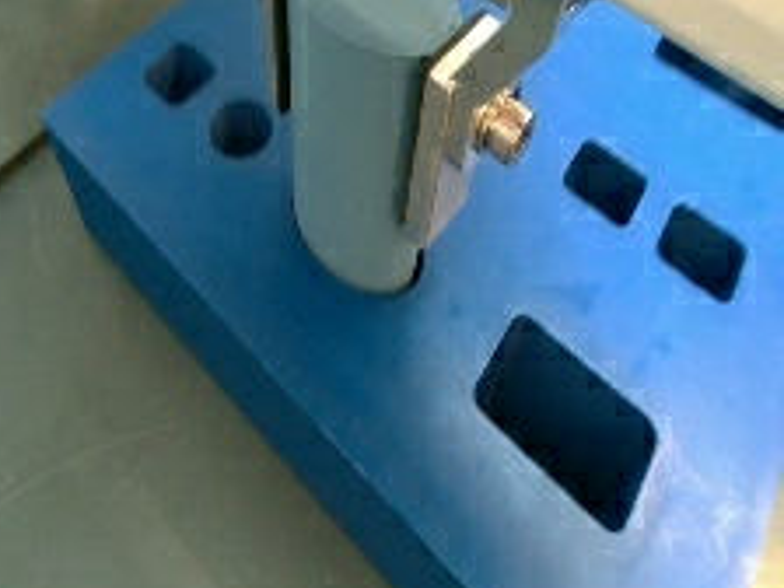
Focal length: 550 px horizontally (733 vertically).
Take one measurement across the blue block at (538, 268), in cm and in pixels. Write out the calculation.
True size ≈ 18.9 cm
Edges: (298, 475), (731, 103)
Size in pixels = √((731 − 298)² + (475 − 103)²) = 571 px
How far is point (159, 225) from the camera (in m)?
0.176
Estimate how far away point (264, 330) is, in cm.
15.9
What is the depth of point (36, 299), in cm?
22.2
